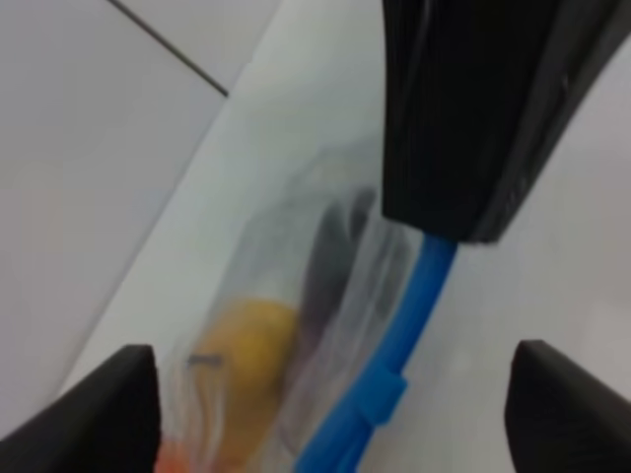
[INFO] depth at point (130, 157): 16.4 inches
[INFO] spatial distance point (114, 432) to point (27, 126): 12.5 inches
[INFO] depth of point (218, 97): 17.7 inches
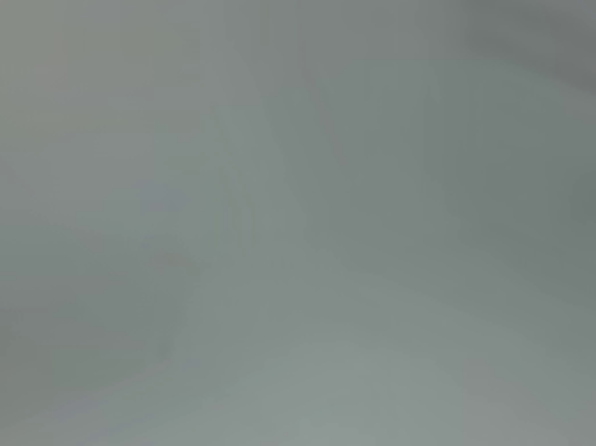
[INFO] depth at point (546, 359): 15.6 inches
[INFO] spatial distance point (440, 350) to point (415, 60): 4.1 inches
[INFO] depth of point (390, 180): 16.7 inches
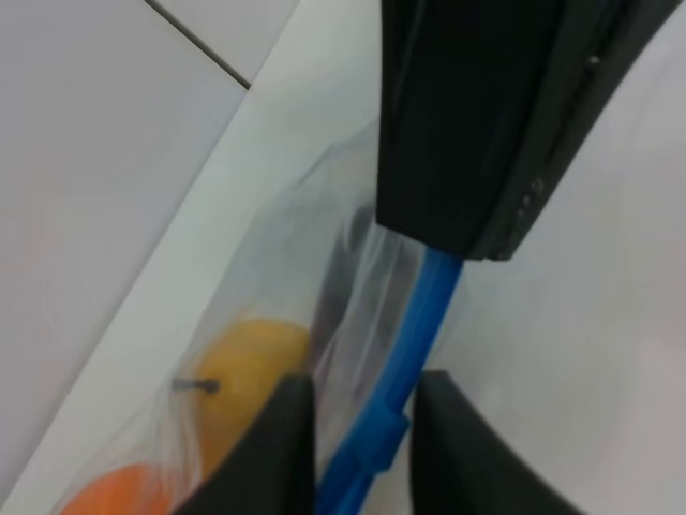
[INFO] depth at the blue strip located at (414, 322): 4.3 inches
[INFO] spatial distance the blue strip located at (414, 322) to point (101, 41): 13.1 inches
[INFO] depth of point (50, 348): 16.0 inches
